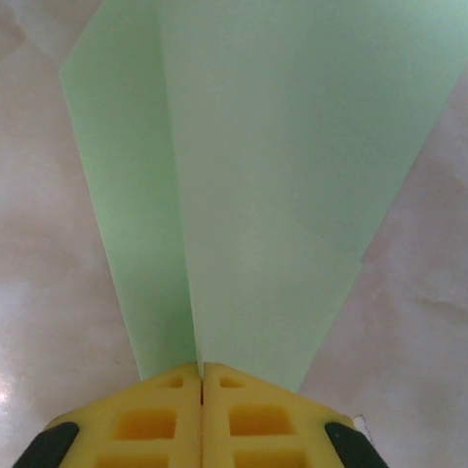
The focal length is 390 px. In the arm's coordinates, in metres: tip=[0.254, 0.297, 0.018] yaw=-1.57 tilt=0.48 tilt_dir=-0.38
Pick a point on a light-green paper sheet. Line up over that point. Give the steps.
Light-green paper sheet: at (252, 132)
Spot straight below the gripper: (193, 367)
Offset right in the image ≈ 0.017 m
Offset up in the image ≈ 0.065 m
Image right, in the arm's axes = (cos(yaw), sin(yaw)) = (cos(-1.57), sin(-1.57)) = (0.001, -1.000)
Image up, in the arm's axes = (-sin(yaw), cos(yaw)) = (1.000, 0.001)
Move = offset right · image right + offset up · image up = 0.017 · (0.001, -1.000) + 0.065 · (1.000, 0.001) = (0.065, -0.017) m
Goal = tip + move = (0.254, 0.297) + (0.065, -0.017) = (0.319, 0.280) m
Distance to move = √(0.065² + (-0.017)²) = 0.067 m
Lined up before moving (within 0.02 m)? 0.067 ≥ 0.02, so no
